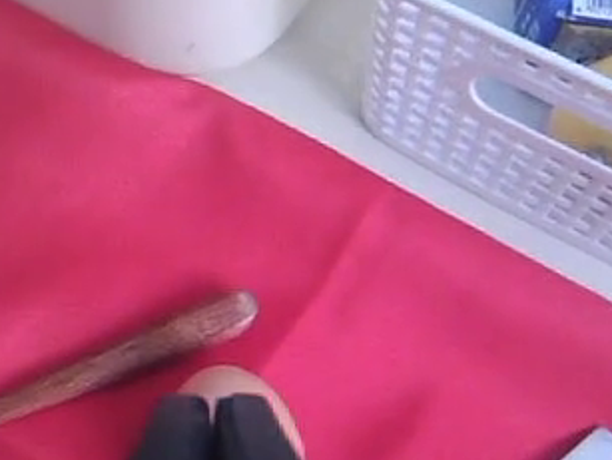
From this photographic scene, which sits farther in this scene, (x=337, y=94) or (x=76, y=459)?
(x=337, y=94)

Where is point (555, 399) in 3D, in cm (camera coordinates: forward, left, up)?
(31.1, -7.5, -5.1)

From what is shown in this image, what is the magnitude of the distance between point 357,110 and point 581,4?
82mm

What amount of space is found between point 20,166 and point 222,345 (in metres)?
0.095

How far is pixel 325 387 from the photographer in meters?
0.308

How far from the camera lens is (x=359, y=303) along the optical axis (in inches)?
12.53

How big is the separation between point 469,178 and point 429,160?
15mm

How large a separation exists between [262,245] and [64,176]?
72mm

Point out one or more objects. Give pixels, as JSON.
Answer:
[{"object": "egg", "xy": [240, 383]}]

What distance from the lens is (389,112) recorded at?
0.338 m

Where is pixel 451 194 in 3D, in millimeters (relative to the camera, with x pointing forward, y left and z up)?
(349, -50, 13)

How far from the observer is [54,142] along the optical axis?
1.096 ft

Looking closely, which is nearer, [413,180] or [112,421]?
[112,421]

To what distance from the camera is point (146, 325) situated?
312mm

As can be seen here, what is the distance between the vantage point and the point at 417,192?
0.348 meters

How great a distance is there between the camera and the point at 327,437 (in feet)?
0.990

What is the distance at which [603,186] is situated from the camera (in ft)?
1.005
